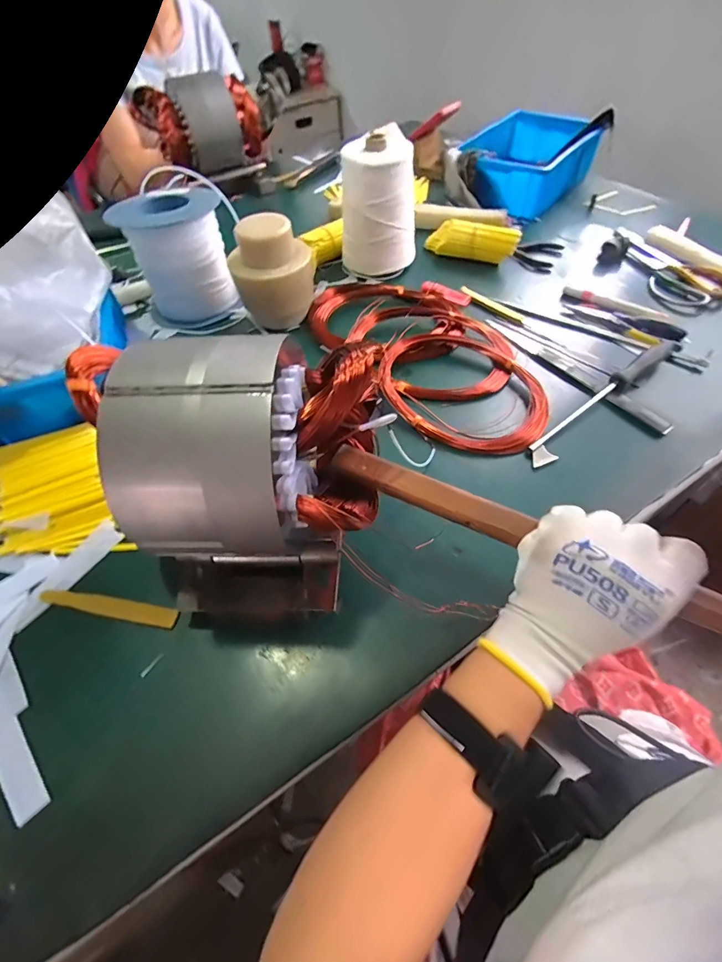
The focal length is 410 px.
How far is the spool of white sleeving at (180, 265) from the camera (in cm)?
59.7
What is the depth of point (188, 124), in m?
0.799
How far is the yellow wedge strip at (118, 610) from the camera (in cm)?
35.5
